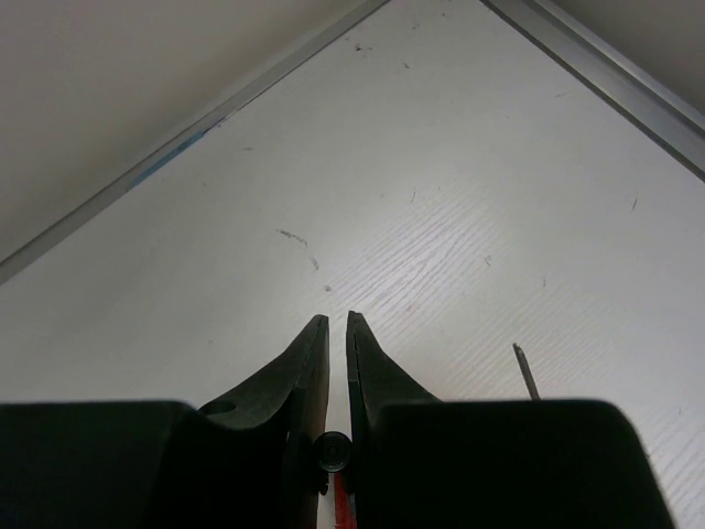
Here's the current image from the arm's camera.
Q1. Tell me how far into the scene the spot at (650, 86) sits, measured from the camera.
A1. Around 0.354 meters

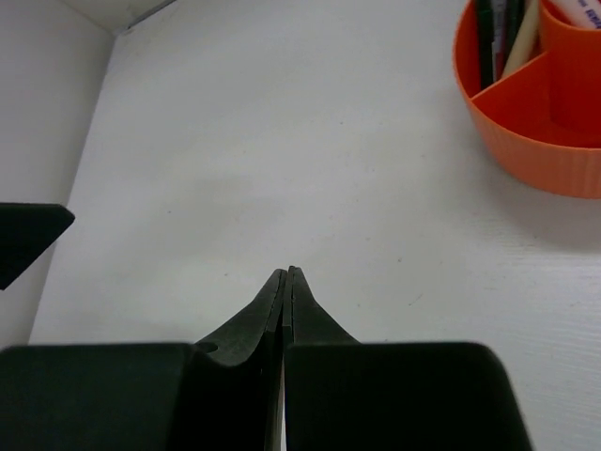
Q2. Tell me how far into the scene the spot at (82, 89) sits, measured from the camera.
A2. Around 0.772 meters

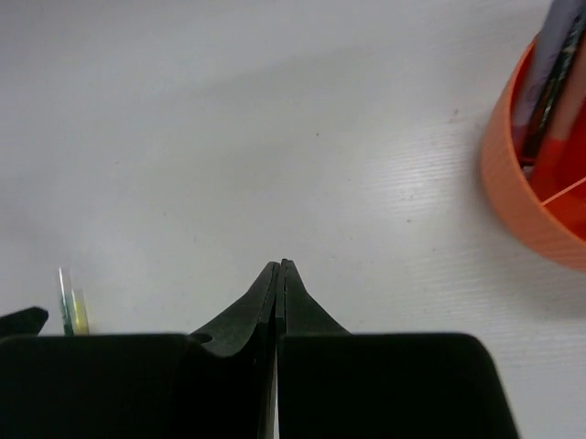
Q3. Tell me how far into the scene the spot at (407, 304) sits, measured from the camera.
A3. Around 0.267 meters

